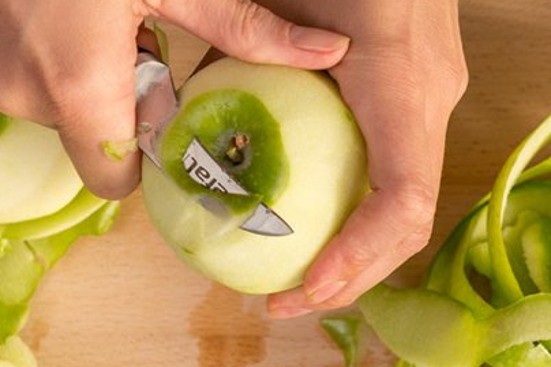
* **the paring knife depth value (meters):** 0.526
